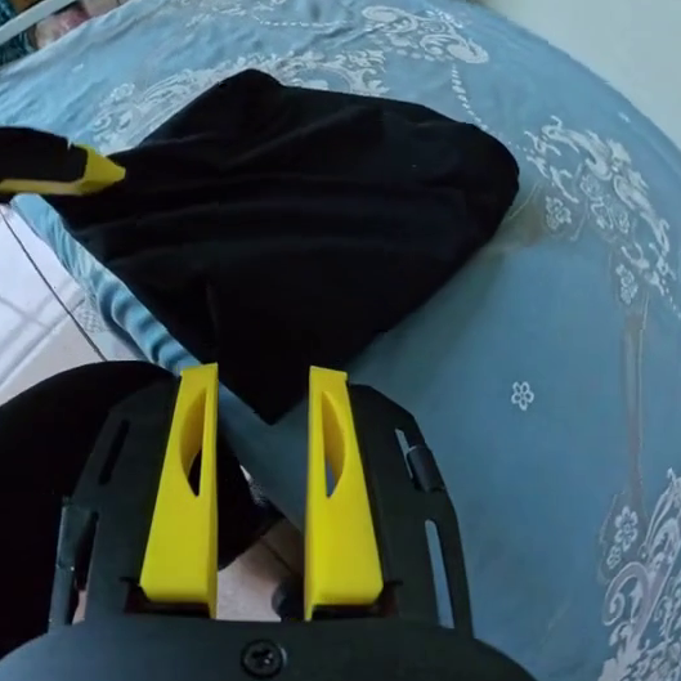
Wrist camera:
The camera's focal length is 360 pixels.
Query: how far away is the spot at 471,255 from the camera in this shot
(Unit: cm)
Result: Roughly 37.6 centimeters from the viewpoint.
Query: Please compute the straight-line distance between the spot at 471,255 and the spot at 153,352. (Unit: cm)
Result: About 33.9 centimeters, straight-line.
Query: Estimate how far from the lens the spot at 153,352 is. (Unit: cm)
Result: It's 30.9 centimeters away.
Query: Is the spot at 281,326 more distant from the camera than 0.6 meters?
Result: Nope.
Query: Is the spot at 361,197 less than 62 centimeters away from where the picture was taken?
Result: Yep.
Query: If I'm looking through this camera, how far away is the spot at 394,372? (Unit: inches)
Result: Depth: 12.2 inches.
